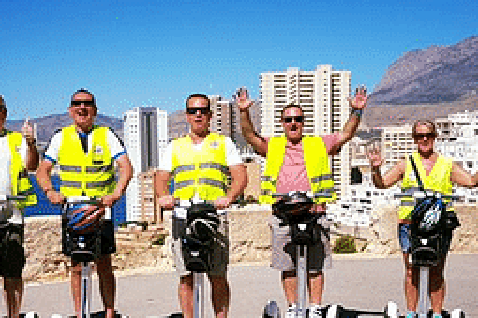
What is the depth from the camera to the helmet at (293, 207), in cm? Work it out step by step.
Opposite edges: (271, 207), (314, 207)
Actual span across the line of sight: about 39.4 cm
Span in pixels = 314 - 271 = 43 px
Focal length: about 680 px
Distance = focal length * actual span / span in pixels = 680 * 39.4 / 43 = 623.1 cm
